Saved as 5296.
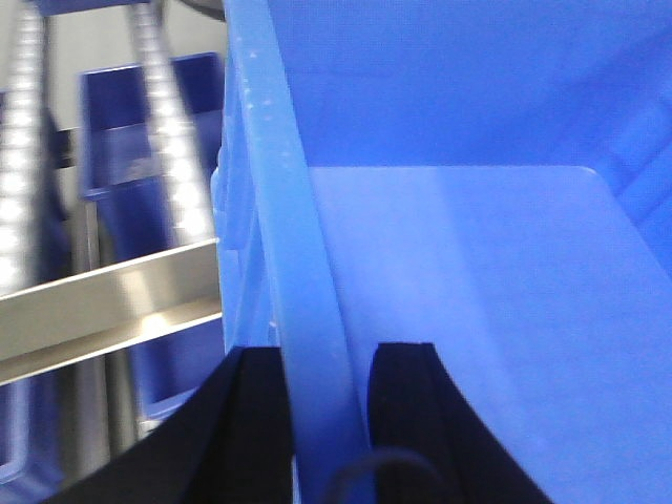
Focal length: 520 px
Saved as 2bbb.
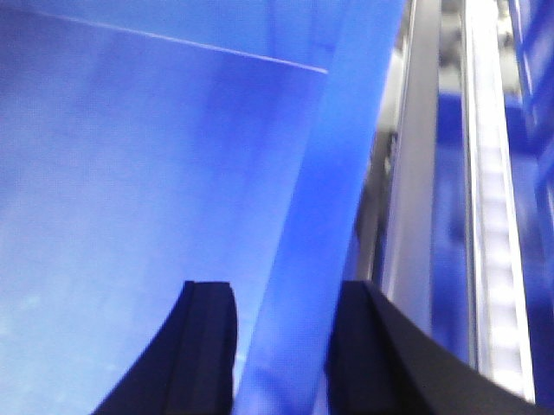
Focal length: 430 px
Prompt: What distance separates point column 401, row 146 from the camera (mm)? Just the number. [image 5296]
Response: 355

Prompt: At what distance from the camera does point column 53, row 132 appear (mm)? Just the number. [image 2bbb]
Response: 288

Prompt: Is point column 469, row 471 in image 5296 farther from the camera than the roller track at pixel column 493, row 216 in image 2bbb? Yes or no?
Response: no

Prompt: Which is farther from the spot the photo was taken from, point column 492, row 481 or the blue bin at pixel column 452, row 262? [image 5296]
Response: blue bin at pixel column 452, row 262

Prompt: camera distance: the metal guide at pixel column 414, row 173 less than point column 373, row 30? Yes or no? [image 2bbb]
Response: no

